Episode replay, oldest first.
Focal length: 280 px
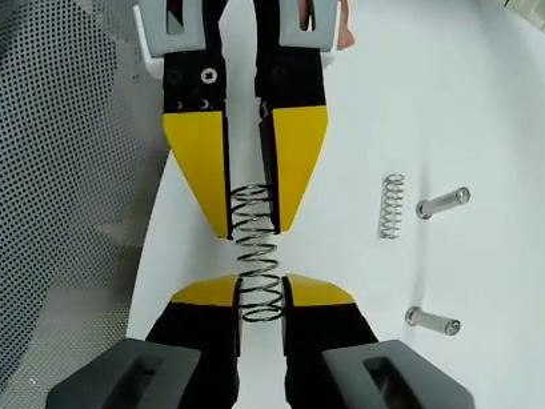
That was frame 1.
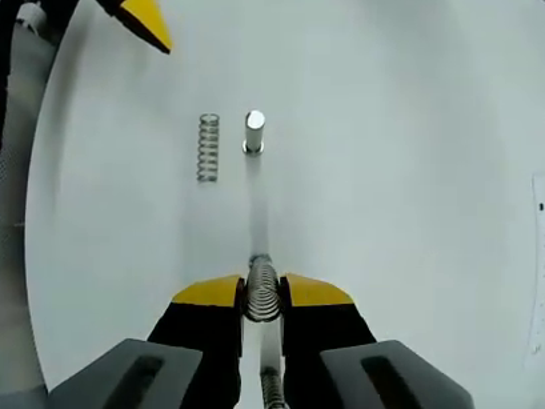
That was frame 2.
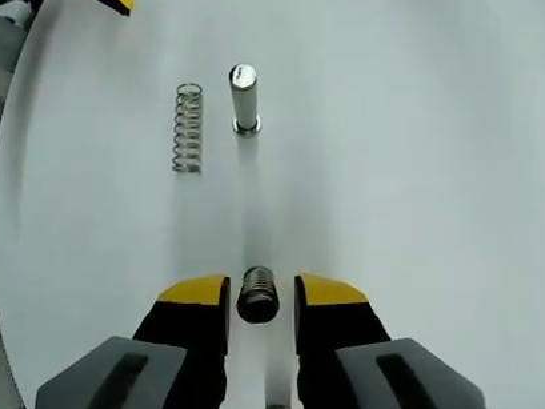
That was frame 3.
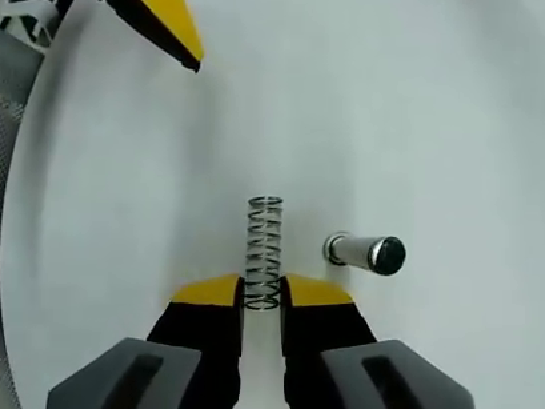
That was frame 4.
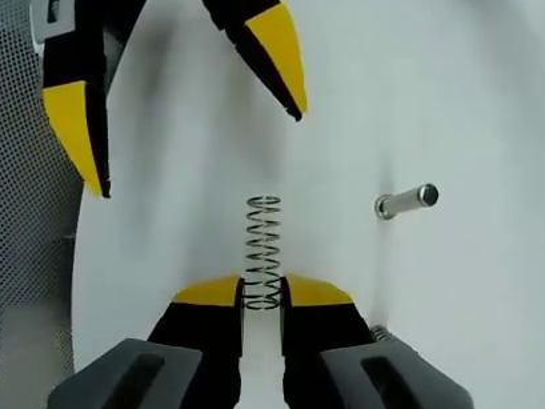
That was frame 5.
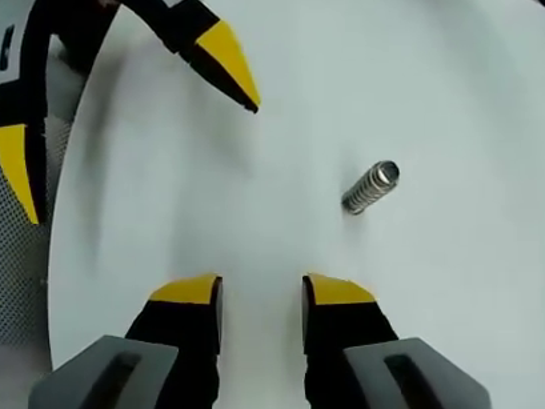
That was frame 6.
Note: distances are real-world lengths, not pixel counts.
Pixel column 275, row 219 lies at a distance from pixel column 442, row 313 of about 137 millimeters.
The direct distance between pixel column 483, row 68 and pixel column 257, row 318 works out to 328 millimeters.
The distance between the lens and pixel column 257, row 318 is 161 millimeters.
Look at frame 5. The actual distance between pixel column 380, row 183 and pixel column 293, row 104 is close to 101 millimeters.
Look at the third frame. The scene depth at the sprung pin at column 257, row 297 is 109 millimeters.
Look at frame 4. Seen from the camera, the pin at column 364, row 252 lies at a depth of 86 millimeters.
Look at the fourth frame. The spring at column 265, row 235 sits 130 millimeters from the camera.
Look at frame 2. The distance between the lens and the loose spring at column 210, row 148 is 217 millimeters.
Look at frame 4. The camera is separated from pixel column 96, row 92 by 142 millimeters.
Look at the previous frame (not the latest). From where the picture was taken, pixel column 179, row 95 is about 193 millimeters away.
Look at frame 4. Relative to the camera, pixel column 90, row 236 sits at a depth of 131 millimeters.
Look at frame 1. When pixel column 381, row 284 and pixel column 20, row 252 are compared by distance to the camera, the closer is pixel column 20, row 252.
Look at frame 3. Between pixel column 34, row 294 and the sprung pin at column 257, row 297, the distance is 167 millimeters.
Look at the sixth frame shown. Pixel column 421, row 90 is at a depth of 209 millimeters.
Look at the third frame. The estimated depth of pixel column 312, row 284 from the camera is 104 millimeters.
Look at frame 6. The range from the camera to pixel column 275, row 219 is 177 millimeters.
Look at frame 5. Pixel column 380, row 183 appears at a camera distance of 186 millimeters.
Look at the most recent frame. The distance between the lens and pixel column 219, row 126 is 193 millimeters.
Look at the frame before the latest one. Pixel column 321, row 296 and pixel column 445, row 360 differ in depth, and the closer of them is pixel column 321, row 296.
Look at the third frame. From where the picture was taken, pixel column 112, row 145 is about 156 millimeters away.
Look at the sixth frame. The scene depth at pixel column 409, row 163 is 190 millimeters.
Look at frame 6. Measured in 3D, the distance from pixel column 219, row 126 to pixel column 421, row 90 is 176 millimeters.
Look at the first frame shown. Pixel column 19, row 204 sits 136 millimeters from the camera.
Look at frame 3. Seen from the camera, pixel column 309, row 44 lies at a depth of 170 millimeters.
